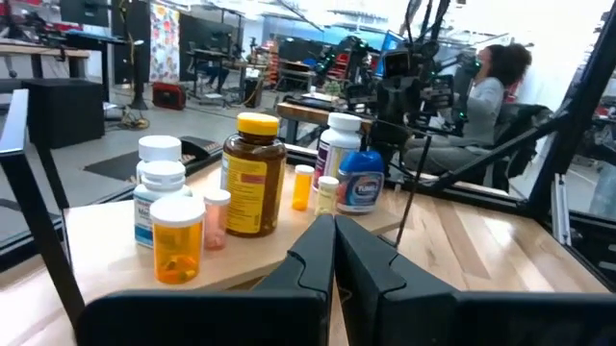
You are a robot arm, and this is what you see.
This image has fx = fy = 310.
Estimate depth: the yellow cap at column 258, row 124. In centimeters, please. Round it.
=> Close to 34 centimeters.
Please determine how far apart the yellow cap at column 258, row 124 and the spot at column 247, row 86 are. In centimeters, please. Round it.
=> 533 centimeters or so.
the depth at the spot at column 192, row 32 in centimeters? Round it.
=> Approximately 508 centimeters.
Can you estimate how far the spot at column 545, row 277 is from the spot at column 192, row 32 in centimeters? Round it.
=> About 573 centimeters.
Checking: how far is the spot at column 84, row 93 from the spot at column 33, row 216 in centimeters? Round it.
=> They're about 345 centimeters apart.
Looking at this photo, what's the depth of the spot at column 545, row 277 in centimeters? Round it.
=> The camera is 47 centimeters from the spot at column 545, row 277.
Camera-wise, the spot at column 247, row 86 or the spot at column 33, row 216, which is closer?
=> Should be the spot at column 33, row 216.
